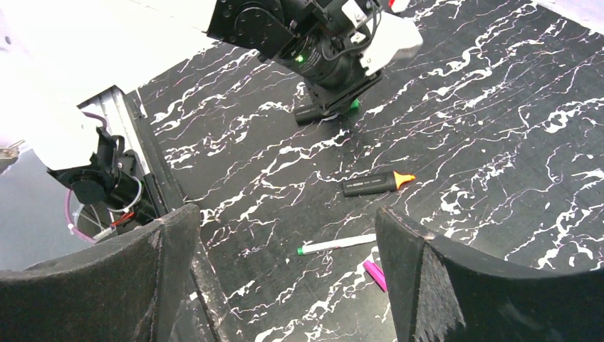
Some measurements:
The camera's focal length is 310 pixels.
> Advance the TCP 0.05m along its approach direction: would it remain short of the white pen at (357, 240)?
yes
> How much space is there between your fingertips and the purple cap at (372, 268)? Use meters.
0.273m
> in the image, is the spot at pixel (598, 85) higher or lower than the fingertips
higher
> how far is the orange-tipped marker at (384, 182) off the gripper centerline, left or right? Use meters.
right by 0.125m
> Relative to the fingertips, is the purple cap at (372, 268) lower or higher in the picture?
lower
